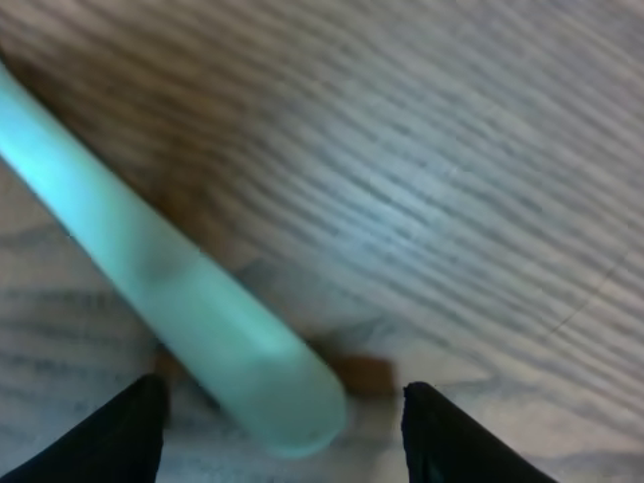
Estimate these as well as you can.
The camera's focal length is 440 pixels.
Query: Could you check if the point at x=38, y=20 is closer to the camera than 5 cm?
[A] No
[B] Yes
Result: [A]
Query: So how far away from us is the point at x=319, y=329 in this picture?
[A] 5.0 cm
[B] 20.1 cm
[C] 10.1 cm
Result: [C]
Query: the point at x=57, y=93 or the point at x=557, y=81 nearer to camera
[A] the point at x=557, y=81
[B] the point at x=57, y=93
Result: [B]
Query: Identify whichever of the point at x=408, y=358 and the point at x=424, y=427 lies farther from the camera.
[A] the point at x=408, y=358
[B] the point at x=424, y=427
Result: [A]
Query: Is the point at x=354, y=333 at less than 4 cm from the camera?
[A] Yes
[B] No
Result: [B]
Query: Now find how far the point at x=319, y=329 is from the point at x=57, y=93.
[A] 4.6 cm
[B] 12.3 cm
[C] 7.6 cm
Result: [C]
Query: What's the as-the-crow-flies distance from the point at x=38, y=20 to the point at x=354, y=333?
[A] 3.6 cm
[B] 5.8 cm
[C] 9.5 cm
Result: [C]
